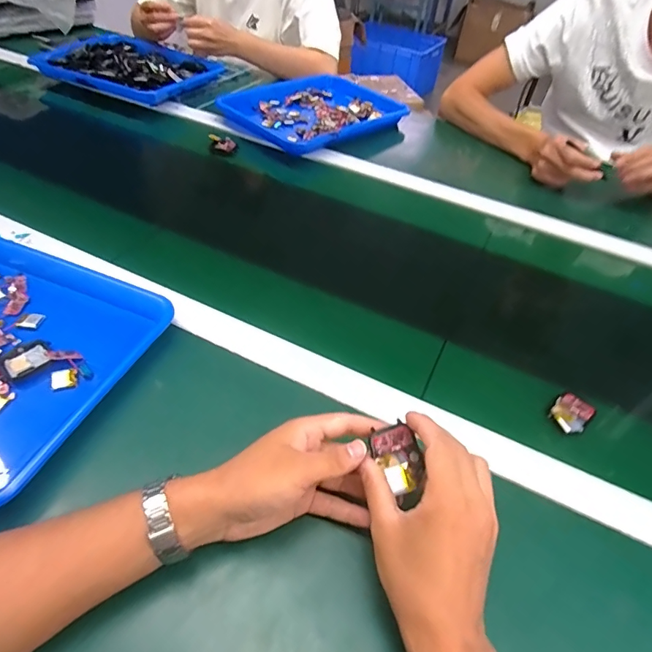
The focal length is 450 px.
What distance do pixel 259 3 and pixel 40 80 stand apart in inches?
21.21

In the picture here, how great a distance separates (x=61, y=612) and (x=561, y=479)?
39.7 centimetres

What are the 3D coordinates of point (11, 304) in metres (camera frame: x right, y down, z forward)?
(-0.336, -0.023, 0.478)

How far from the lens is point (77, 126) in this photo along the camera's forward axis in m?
1.133

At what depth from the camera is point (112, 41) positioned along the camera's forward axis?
98.3cm

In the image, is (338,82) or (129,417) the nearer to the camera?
(129,417)

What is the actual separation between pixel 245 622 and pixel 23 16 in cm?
127.9

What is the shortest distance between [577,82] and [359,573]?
0.923 metres

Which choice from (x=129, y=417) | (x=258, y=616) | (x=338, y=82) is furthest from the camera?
(x=338, y=82)

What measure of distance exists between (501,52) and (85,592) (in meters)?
1.020

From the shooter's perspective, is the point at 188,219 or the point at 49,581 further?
the point at 188,219

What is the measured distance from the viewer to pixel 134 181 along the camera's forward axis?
46.89 inches

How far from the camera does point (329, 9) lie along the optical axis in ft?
3.215

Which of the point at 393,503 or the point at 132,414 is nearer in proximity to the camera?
the point at 393,503

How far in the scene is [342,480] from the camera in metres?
0.362

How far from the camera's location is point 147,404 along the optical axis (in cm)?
42.2

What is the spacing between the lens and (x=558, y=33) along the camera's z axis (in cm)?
80.7

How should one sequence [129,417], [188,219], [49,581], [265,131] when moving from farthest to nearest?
[188,219]
[265,131]
[129,417]
[49,581]

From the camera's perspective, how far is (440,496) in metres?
0.279

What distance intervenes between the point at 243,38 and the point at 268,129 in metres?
0.285

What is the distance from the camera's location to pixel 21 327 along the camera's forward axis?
463 mm

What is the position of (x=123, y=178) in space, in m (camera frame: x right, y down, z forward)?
(-0.538, -0.392, 1.190)

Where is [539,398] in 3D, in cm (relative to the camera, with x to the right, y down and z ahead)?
(22.0, 7.5, 46.2)
